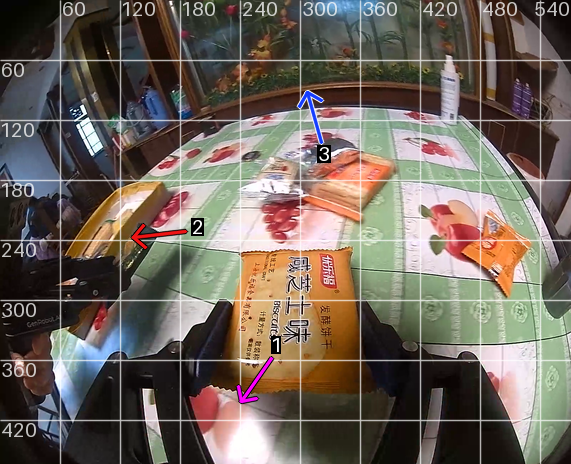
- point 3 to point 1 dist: 1.292 m
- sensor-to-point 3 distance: 0.990 m
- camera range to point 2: 0.185 m
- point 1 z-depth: 0.122 m
